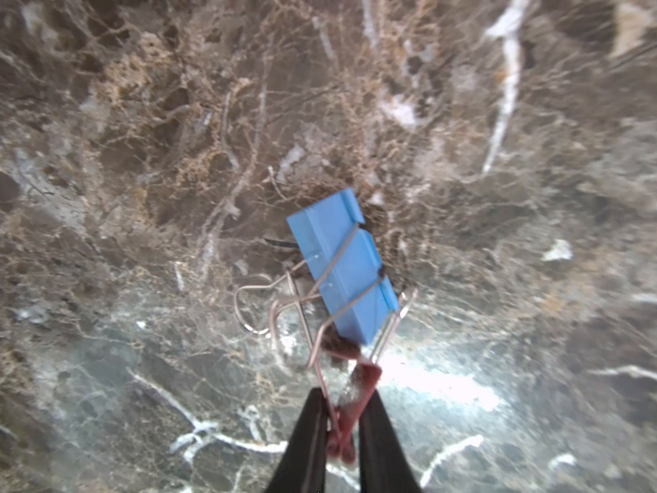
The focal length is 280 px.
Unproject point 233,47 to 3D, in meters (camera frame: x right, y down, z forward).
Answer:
(-0.036, -0.070, 0.107)

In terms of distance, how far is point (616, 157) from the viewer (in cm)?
9.9

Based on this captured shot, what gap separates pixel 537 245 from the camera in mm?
110

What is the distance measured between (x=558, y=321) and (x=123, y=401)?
0.22 m

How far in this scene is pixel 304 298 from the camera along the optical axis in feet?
0.42

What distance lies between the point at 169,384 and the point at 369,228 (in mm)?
126

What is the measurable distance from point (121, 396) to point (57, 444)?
5.6 centimetres

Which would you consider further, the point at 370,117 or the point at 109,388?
the point at 109,388

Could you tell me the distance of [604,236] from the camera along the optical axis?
0.347 ft

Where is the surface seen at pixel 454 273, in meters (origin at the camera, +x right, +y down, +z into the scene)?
(0.055, 0.011, 0.116)

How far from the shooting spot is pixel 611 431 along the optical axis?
12.5 cm

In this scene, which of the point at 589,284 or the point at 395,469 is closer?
the point at 395,469

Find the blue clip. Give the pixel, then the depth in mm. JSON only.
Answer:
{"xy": [343, 263], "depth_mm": 103}

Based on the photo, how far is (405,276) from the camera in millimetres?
119

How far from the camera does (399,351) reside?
0.419ft

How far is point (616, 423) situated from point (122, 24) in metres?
0.27

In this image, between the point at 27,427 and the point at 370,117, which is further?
the point at 27,427

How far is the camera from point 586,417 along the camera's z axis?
0.408 feet
